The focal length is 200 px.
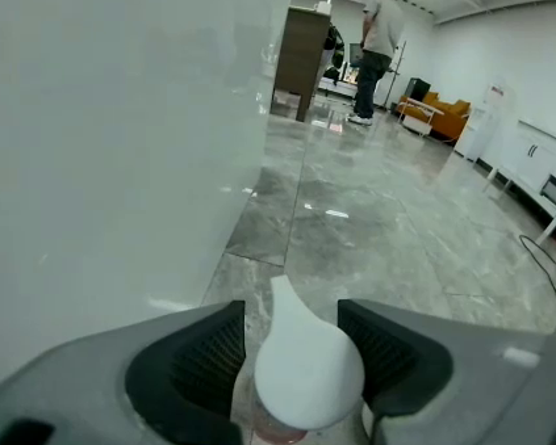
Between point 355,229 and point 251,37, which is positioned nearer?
point 251,37

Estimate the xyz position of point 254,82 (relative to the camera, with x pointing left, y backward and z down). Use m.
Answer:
(0.047, -0.311, -0.257)

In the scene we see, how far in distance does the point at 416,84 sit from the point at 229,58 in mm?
5426

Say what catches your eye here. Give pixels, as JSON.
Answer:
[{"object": "bottle", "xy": [306, 377]}, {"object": "white bathtub", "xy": [70, 84]}]

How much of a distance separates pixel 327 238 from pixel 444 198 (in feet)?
2.60

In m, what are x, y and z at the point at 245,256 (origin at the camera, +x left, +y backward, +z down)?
(0.069, -0.412, 0.072)

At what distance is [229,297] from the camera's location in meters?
0.34

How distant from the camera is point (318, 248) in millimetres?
455

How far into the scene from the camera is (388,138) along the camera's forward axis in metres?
1.52

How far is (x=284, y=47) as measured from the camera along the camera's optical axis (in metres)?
1.00

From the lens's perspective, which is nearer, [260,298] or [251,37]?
[251,37]

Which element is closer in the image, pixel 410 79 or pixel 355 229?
pixel 355 229

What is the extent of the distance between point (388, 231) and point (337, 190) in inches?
8.88

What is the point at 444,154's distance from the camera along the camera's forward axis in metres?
1.77

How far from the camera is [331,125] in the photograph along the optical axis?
1.42 metres

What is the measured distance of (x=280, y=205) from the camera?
1.822 ft

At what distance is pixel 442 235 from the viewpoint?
1.853 ft

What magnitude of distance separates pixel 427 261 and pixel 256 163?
565 millimetres
